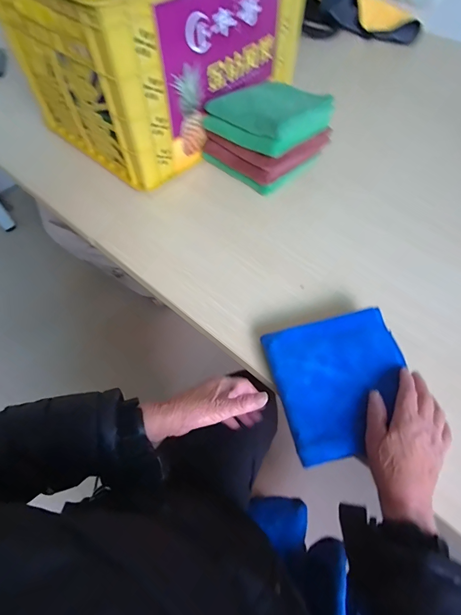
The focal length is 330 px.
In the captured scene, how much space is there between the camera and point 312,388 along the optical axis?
0.406 metres

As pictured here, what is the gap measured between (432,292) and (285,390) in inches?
16.52

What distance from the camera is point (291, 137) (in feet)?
1.844

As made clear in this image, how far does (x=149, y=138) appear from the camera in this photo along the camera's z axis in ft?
1.910

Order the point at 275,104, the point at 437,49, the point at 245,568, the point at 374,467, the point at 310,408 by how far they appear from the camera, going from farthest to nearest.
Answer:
the point at 437,49 > the point at 275,104 > the point at 310,408 > the point at 374,467 > the point at 245,568

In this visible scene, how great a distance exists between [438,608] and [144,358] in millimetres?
1291

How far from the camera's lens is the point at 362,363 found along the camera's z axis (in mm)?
420

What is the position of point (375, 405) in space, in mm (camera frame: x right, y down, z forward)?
(167, 112, 385)

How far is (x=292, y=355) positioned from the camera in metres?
0.429

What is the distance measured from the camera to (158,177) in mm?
643

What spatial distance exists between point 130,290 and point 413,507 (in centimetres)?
130.2

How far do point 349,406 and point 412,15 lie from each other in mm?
1382

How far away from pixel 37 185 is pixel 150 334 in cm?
68.7

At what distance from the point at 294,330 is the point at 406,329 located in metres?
0.347

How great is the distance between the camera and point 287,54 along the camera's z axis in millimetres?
740

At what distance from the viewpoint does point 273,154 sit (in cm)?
56.2

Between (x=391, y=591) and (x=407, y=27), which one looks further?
(x=407, y=27)

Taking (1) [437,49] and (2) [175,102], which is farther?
(1) [437,49]

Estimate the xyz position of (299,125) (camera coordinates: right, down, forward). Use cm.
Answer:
(11.5, -30.5, 56.2)

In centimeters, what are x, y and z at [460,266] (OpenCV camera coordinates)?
(42.5, -7.6, 62.0)

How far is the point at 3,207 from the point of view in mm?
1806

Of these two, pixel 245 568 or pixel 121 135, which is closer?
pixel 245 568

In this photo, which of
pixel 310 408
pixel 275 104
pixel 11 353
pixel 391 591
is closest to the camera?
pixel 391 591
